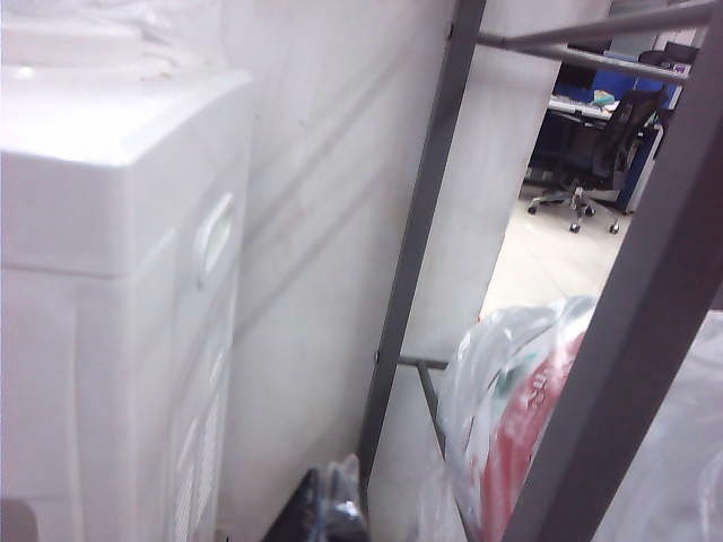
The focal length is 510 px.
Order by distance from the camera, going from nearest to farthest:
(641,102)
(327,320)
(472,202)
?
1. (472,202)
2. (327,320)
3. (641,102)

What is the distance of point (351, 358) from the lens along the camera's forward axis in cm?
54.8

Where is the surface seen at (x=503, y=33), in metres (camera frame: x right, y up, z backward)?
(0.109, 0.190, -0.415)

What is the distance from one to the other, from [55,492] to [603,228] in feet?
14.691

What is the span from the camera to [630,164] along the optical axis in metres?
4.548

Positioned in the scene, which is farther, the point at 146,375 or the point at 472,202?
the point at 472,202

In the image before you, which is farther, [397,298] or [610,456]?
[397,298]

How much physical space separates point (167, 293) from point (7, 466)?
0.286ft

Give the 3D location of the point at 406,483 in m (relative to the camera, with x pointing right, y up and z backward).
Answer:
(0.044, -0.248, -0.595)

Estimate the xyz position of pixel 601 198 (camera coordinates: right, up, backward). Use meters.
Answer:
(2.166, 0.661, -4.786)

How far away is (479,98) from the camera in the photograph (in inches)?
17.24

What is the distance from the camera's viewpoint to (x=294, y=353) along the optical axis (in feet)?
1.779

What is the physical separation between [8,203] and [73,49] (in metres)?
0.120

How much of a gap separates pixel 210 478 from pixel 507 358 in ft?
1.001

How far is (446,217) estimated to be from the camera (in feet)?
1.583

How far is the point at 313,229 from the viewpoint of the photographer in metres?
0.484

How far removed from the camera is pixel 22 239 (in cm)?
16.0

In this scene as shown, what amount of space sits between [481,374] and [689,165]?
0.296 m

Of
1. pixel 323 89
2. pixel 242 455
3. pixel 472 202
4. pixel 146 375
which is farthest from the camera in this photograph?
pixel 242 455

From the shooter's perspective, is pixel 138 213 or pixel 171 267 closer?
pixel 138 213

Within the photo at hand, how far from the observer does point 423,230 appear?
0.462m

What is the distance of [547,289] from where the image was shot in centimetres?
285.0

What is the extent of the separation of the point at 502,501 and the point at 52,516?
9.35 inches
